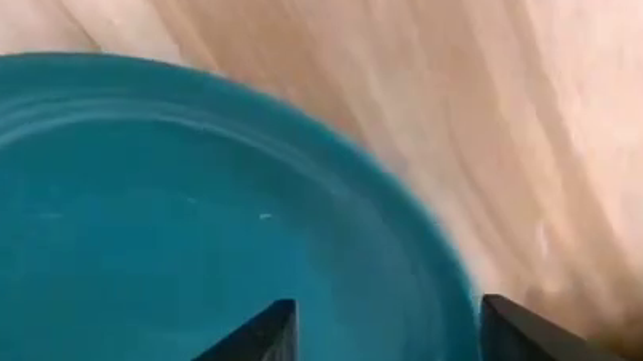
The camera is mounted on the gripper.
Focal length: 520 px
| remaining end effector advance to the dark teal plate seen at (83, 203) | 4.2 cm. |
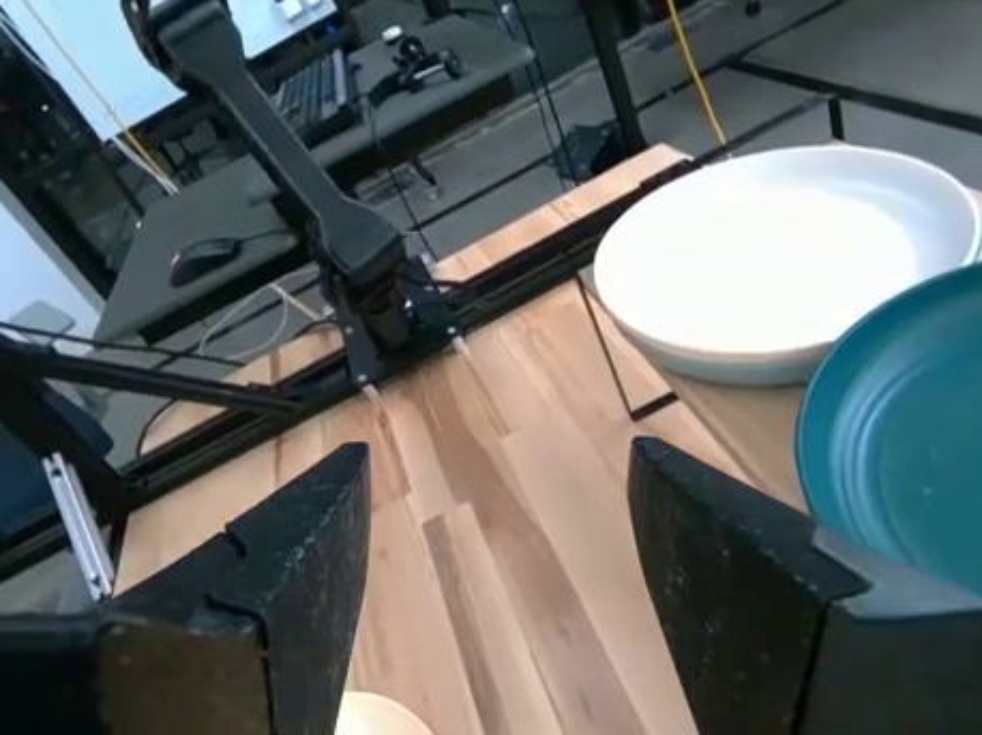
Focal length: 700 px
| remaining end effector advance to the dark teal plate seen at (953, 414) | 15.6 cm. |
